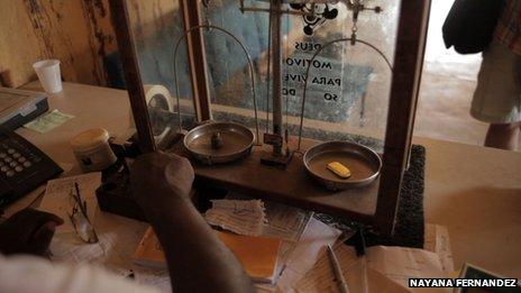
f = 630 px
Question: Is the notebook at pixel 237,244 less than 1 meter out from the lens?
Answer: Yep.

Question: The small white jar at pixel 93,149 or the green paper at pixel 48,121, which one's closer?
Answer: The small white jar.

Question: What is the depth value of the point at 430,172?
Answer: 98.7 centimeters.

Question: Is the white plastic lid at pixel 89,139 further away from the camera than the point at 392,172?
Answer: Yep.

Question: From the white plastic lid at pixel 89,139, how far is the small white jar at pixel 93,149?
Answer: 1.8 centimeters.

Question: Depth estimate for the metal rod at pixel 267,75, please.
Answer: 95.7 centimeters.

